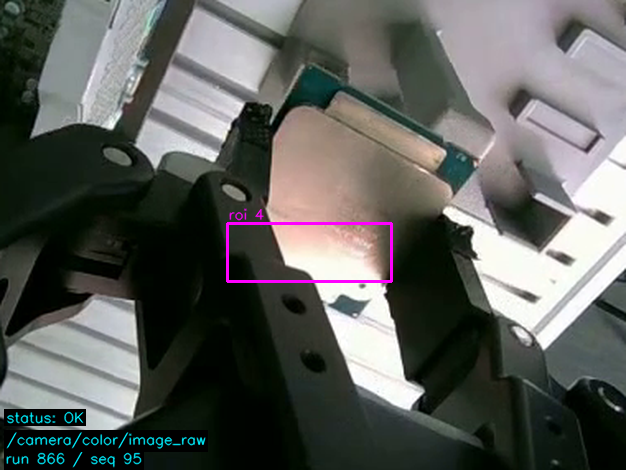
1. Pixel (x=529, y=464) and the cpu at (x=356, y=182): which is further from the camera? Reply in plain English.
The farther one is the cpu at (x=356, y=182).
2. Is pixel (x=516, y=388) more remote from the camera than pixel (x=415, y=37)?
no
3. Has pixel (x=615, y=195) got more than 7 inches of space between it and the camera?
yes
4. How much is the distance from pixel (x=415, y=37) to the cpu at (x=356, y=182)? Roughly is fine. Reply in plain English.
~10 inches
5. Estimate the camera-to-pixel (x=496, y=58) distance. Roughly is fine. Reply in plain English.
15 inches or so.
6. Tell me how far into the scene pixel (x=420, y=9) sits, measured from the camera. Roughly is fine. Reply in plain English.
Around 15 inches.
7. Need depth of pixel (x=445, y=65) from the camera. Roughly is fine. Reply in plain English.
Its depth is about 13 inches.
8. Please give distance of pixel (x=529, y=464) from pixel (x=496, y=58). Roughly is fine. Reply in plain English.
I'd say 14 inches.
